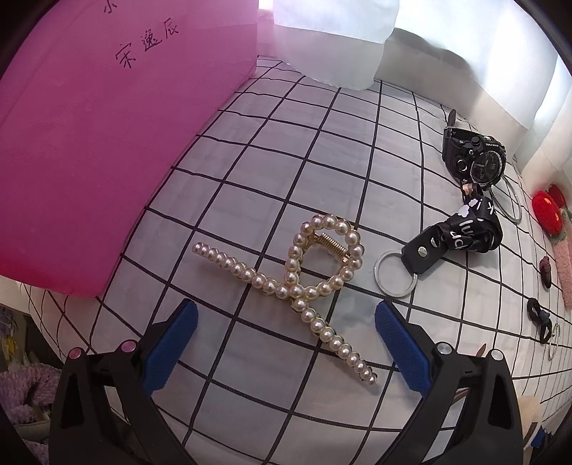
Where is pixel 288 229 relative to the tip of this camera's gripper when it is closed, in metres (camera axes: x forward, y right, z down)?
(0.001, 0.001, -0.041)

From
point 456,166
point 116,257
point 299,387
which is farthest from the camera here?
point 456,166

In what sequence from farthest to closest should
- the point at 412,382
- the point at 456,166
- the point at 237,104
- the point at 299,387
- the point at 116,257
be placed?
1. the point at 237,104
2. the point at 456,166
3. the point at 116,257
4. the point at 299,387
5. the point at 412,382

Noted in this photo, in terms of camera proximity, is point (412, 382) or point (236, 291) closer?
point (412, 382)

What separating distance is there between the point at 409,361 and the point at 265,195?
125 millimetres

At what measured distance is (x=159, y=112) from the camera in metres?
0.10

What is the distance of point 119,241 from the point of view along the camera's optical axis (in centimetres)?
11.7

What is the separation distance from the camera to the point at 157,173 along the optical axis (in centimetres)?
13.3

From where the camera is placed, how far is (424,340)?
6.9cm

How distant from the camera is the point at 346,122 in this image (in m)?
0.17

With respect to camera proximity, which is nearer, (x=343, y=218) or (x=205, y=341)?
(x=205, y=341)

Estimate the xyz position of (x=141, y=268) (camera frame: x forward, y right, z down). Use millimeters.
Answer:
(121, -96, 18)

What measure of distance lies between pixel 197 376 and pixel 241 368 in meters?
0.03

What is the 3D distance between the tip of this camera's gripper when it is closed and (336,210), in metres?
0.06

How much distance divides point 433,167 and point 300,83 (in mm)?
168

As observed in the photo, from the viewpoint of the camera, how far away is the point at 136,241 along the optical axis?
0.13m

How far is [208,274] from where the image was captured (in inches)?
4.75

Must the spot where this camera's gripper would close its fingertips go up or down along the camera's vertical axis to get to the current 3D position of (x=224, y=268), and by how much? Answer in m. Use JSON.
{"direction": "up", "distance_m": 0.018}

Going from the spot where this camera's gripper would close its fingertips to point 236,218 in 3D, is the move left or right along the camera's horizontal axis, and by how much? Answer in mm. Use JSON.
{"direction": "left", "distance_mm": 31}

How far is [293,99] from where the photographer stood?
18.8 cm

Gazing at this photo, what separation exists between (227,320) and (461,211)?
0.16 meters

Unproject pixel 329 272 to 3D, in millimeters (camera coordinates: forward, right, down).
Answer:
(122, 24, 18)

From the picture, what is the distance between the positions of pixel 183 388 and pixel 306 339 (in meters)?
0.08

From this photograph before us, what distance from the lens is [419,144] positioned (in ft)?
0.55

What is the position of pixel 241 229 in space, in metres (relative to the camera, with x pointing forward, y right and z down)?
(0.132, -0.027, -0.007)

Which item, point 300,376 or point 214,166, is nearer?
point 300,376

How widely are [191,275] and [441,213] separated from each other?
0.597 feet
